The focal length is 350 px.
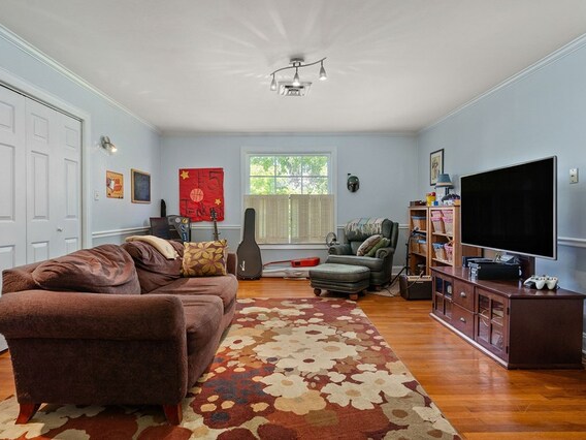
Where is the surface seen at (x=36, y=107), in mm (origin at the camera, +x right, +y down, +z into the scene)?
(-2185, -954, 2876)

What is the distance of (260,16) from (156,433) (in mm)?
2527

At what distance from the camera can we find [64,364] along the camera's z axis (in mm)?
1662

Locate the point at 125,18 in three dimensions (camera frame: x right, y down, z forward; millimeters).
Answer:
(-1143, -1373, 2321)

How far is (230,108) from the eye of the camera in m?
4.41

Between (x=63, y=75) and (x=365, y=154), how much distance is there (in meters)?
4.32

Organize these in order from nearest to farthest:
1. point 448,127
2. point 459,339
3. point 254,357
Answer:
point 254,357, point 459,339, point 448,127

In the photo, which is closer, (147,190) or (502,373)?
(502,373)

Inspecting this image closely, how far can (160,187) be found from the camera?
5.72 metres

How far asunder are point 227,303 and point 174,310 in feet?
3.95

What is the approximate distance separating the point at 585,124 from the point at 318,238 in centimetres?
376

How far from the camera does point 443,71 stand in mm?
3302

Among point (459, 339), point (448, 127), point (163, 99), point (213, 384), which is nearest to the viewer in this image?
point (213, 384)

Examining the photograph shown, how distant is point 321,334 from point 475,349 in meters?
1.21

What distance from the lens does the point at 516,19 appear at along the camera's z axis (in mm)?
2406

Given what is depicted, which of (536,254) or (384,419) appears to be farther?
(536,254)

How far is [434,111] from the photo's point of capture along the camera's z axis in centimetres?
463

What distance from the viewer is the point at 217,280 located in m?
3.00

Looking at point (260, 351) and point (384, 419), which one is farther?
point (260, 351)

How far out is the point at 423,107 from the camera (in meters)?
4.47

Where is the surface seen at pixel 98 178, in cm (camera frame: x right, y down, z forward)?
(-217, -47, 379)

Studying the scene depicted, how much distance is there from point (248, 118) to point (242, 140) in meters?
0.99

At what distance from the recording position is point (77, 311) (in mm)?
1600
